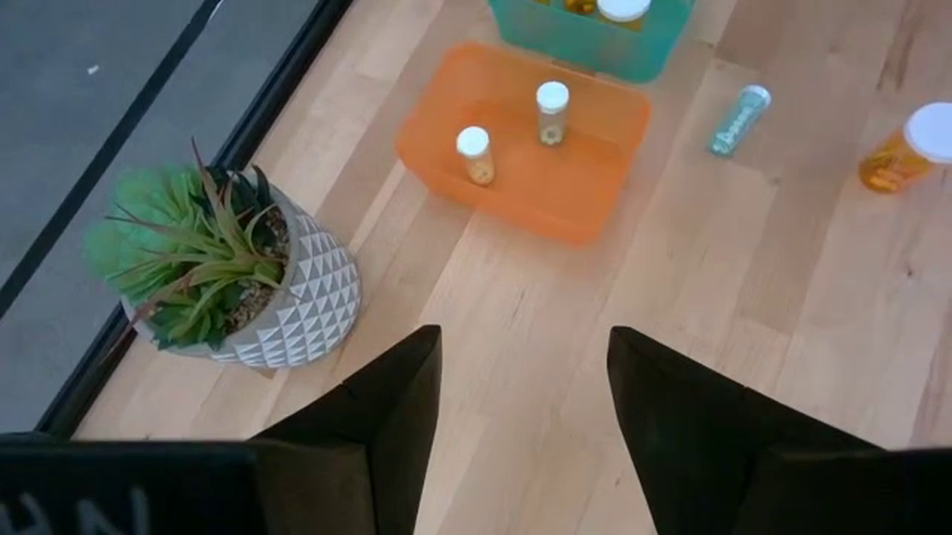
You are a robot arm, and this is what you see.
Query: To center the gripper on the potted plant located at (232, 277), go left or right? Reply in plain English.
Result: Looks like left.
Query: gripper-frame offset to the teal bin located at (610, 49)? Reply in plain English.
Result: To get to the teal bin located at (610, 49): 4.2 inches right, 3.8 inches up and 15.1 inches forward.
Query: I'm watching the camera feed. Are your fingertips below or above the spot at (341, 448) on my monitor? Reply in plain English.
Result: In the picture, the fingertips are above the spot at (341, 448).
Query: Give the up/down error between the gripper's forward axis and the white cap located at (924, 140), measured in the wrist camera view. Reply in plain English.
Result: Roughly 1.1 inches up.
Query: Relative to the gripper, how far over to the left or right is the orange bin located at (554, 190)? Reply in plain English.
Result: That's 2.2 inches right.
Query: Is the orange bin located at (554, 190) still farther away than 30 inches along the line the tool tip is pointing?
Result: no
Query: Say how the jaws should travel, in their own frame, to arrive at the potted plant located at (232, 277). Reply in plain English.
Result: The fingertips will meet the potted plant located at (232, 277) after a gripper-frame move of 6.4 inches left, 1.9 inches down and 7.0 inches forward.
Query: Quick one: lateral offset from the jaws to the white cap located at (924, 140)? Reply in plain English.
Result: 12.2 inches right, more or less.
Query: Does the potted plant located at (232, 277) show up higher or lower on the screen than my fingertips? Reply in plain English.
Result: The potted plant located at (232, 277) is higher in the image.
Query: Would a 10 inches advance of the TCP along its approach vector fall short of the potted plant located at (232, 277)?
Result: no
